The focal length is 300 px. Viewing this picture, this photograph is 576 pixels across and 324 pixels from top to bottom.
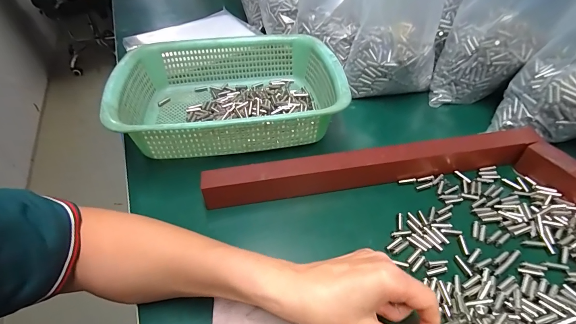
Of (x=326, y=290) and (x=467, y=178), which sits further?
(x=467, y=178)

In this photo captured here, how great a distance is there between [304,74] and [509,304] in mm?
409

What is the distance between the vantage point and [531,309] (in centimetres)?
25.4

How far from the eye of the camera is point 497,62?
1.366 ft

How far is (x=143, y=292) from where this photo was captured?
25.3 centimetres

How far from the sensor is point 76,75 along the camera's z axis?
2162 millimetres

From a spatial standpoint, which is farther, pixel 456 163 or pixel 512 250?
pixel 456 163

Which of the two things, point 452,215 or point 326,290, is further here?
point 452,215

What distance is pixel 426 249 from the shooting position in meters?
0.299

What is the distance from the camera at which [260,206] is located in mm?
352

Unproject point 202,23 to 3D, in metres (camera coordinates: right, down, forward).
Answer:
(-0.186, -0.301, 0.660)

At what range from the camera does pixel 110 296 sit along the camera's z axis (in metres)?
0.261

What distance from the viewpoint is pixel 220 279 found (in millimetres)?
230

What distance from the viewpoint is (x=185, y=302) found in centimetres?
26.8

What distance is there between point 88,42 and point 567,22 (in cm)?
268.9

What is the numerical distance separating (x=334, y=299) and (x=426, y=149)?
0.715 feet

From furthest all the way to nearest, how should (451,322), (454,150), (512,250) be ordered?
(454,150), (512,250), (451,322)

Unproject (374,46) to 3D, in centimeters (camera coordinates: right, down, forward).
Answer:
(12.8, -17.1, 45.0)

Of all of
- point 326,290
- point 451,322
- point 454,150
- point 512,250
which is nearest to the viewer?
point 326,290

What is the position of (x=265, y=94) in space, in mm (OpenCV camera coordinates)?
(-35, -105, 475)

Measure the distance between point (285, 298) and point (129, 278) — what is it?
5.18 inches

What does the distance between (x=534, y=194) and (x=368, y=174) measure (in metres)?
0.183

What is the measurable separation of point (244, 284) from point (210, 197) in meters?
0.132
